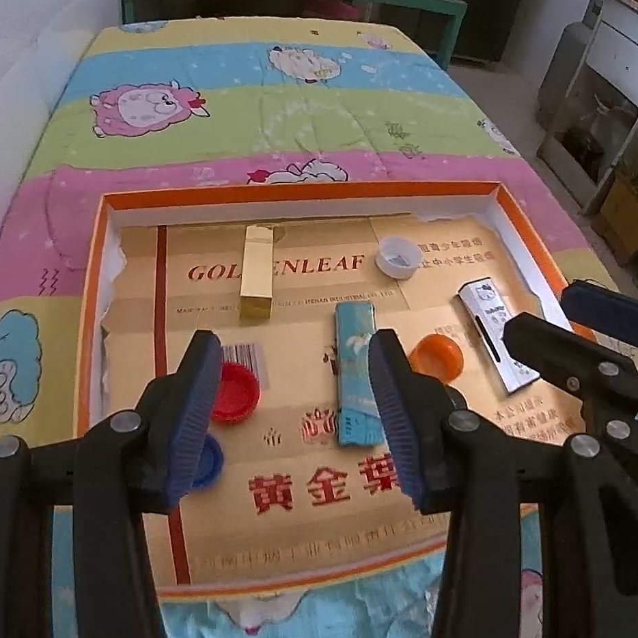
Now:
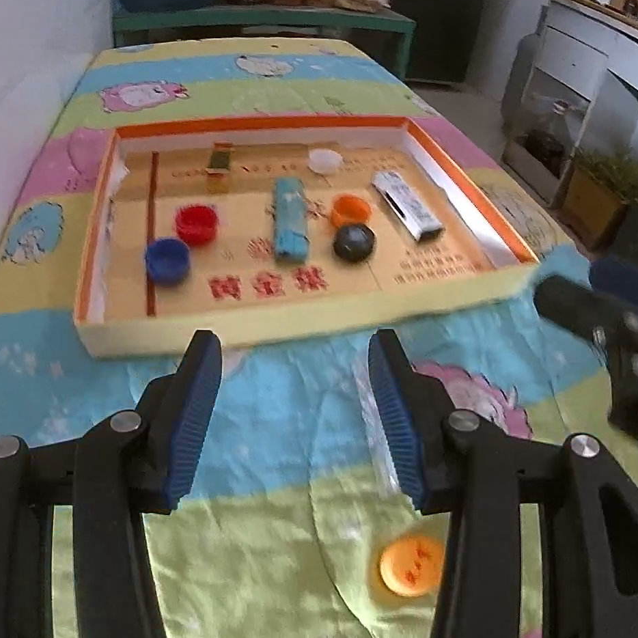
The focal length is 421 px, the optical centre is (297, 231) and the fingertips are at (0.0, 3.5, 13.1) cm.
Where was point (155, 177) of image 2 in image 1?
[163, 279]
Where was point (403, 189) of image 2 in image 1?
[498, 313]
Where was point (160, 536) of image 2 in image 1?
out of view
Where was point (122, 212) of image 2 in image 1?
[120, 353]
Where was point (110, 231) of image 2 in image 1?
[105, 387]
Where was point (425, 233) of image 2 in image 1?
[521, 386]
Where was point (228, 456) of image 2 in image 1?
out of view
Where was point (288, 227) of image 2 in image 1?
[358, 403]
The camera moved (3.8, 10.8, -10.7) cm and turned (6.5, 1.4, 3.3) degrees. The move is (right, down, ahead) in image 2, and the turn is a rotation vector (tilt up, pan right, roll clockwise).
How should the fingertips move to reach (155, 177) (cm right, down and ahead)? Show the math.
Match in image 1: (163, 279)
Lens distortion: small
With the camera's turn undone = (163, 279) rotated by (-6.5, -1.4, -3.3) degrees = (153, 337)
Disparity in y = 337 − 177 = 160 px
Pixels from centre = 337 − 231 = 106 px
Depth = (focal length × move down − pixels from centre × move ahead) / disparity = (421 × 10.8 − 106 × (-10.7)) / 160 = (4546.8 − (-1134.2)) / 160 = 5681 / 160 = 35.5 cm
Right of the camera ≈ -12.5 cm
Down from the camera ≈ -4.8 cm
From the fingertips = (right, down, depth) − fingertips = (-12.5, -4.8, 35.5) − (0.0, 3.5, 13.1) = (-12.5, -8.3, 22.4) cm
Between the fingers? no
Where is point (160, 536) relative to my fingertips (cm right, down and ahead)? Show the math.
Match in image 1: out of view, so can't triangulate
Estimated depth ≈ 14.4 cm
Right of the camera ≈ -6.1 cm
Down from the camera ≈ 13.6 cm
From the fingertips = (right, down, depth) − fingertips = (-6.1, 13.6, 14.4) − (0.0, 3.5, 13.1) = (-6.1, 10.1, 1.3) cm
Between the fingers? no
